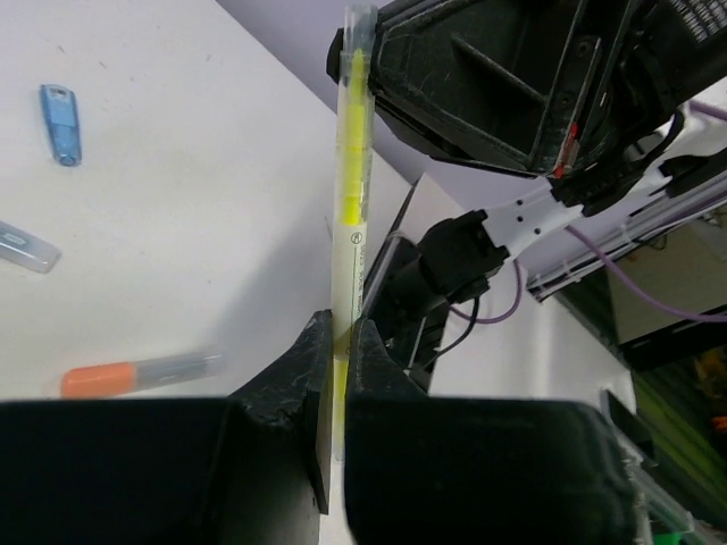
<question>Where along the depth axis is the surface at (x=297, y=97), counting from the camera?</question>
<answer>around 65.8 cm</answer>
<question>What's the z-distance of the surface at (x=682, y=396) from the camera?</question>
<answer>around 360.5 cm</answer>
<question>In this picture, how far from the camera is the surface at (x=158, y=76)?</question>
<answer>around 50.6 cm</answer>
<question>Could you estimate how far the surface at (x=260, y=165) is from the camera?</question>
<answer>around 53.8 cm</answer>
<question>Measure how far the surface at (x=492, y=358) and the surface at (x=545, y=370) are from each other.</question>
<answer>around 13.5 cm</answer>
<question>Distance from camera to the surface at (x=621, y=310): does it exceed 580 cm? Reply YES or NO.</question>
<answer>NO</answer>
